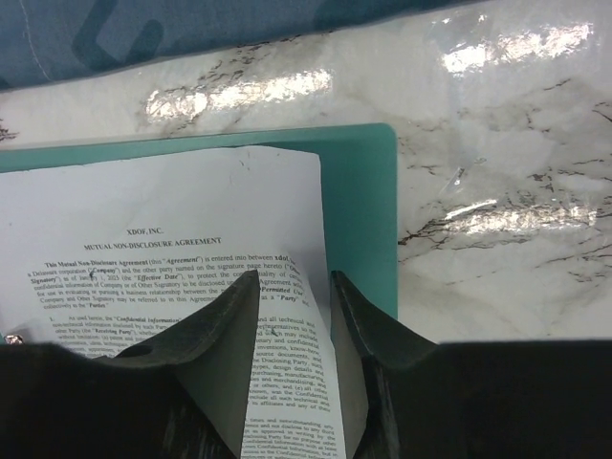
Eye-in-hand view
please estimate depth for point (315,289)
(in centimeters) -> 18.0
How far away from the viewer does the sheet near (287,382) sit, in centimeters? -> 20.4
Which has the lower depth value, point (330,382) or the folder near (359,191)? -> folder near (359,191)
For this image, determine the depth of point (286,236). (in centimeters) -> 17.3
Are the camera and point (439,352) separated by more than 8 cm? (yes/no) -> No
